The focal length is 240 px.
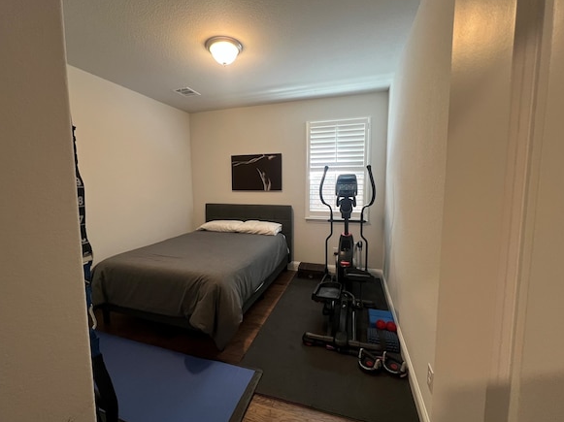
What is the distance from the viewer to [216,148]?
4.07m

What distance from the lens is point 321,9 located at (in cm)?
171

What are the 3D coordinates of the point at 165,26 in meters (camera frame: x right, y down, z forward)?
(-0.90, -1.42, 1.81)

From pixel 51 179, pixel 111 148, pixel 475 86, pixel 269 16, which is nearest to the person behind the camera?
pixel 51 179

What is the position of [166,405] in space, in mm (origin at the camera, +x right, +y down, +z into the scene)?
(-730, 1223, 1519)

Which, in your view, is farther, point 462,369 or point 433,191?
point 433,191

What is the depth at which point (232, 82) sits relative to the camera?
114 inches

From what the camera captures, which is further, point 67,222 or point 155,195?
point 155,195

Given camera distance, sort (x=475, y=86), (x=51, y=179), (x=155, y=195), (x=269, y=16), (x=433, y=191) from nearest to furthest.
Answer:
(x=51, y=179), (x=475, y=86), (x=433, y=191), (x=269, y=16), (x=155, y=195)

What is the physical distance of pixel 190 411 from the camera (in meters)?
1.49

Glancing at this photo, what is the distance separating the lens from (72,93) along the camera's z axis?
7.80ft

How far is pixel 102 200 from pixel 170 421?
2.39 m

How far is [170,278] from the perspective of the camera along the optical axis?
2.02 metres

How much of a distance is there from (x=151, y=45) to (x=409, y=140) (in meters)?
2.31

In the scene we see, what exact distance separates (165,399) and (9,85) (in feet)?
6.12

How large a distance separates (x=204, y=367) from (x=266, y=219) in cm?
229

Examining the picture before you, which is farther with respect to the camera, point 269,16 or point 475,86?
point 269,16

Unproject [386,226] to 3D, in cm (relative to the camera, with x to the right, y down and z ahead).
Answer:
(130, 19, 313)

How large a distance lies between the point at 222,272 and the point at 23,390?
5.22ft

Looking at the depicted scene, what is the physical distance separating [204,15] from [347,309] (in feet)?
9.03

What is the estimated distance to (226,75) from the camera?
105 inches

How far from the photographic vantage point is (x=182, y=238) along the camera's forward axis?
10.7ft

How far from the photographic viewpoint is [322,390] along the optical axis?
167 cm
